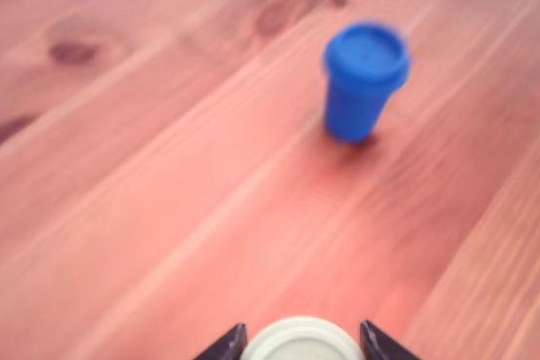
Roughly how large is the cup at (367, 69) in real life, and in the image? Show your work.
Real size ≈ 4.9 cm
Edges: (367, 22), (367, 136)
Size in the image = 136 − 22 = 114 px
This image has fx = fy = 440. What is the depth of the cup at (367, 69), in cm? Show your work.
Depth = focal length × real size / size in the image = 440 × 4.9 / 114 = 18.9 cm
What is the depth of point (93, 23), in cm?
23.7
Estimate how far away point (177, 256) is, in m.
0.180
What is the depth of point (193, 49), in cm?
23.4
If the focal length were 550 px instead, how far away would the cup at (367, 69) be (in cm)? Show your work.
Depth = focal length × real size / size in the image = 550 × 4.9 / 114 = 23.6 cm
